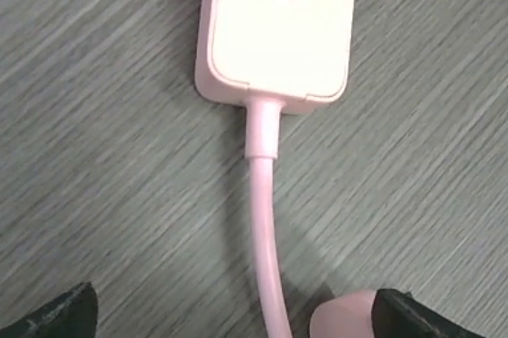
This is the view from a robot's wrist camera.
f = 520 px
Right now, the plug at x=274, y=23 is 3in from the gripper tips.
